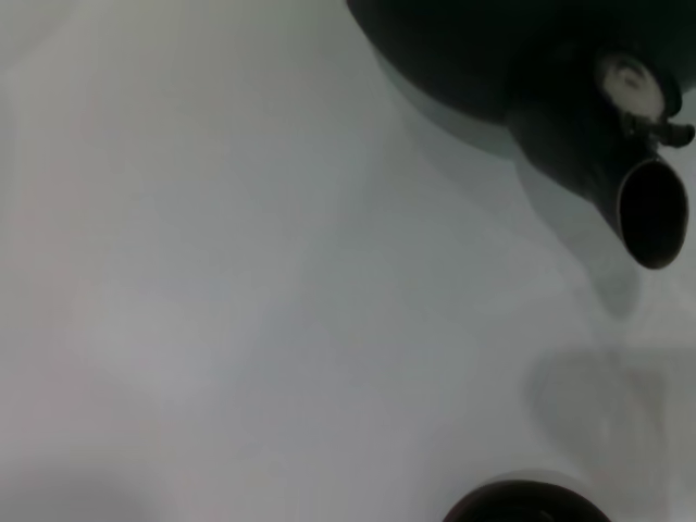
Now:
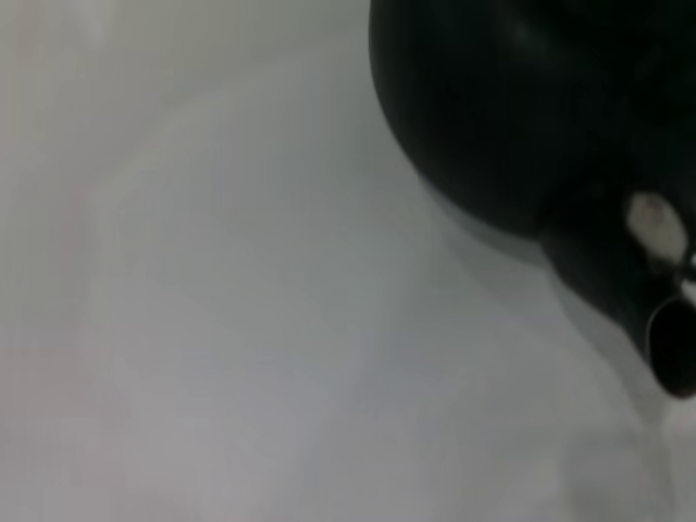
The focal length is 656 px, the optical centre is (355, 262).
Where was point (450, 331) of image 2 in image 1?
[410, 225]
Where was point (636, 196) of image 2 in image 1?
[608, 55]
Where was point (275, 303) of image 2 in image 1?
[222, 198]
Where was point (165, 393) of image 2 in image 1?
[105, 292]
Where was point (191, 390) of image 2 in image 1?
[134, 290]
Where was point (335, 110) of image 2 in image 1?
out of view
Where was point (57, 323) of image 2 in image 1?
out of view
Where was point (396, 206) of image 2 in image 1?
[353, 92]
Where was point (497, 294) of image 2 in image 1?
[460, 186]
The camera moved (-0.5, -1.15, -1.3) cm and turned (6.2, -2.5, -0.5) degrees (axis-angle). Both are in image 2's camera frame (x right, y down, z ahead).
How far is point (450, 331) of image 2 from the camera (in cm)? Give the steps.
In image 1: (410, 225)
Lens distortion: small
Without the rotation = (410, 225) rotated by (-6.2, 2.5, 0.5) degrees = (439, 297)
Disparity in y = 297 − 331 = -34 px
Pixels from centre = 297 − 262 = 35 px
Depth = (focal length × move down − pixels from centre × move ahead) ÷ disparity = (656 × (-1.15) − 35 × (-1.3)) ÷ (-34) = (-754.4 − (-45.5)) ÷ (-34) = -708.9 ÷ (-34) = 20.8 cm
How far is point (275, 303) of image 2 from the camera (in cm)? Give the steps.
In image 1: (222, 198)
Lens distortion: small
Without the rotation = (222, 198) rotated by (-6.2, 2.5, 0.5) degrees = (252, 268)
Disparity in y = 268 − 303 = -35 px
Pixels from centre = 268 − 262 = 6 px
Depth = (focal length × move down − pixels from centre × move ahead) ÷ disparity = (656 × (-1.15) − 6 × (-1.3)) ÷ (-35) = (-754.4 − (-7.8)) ÷ (-35) = -746.6 ÷ (-35) = 21.3 cm
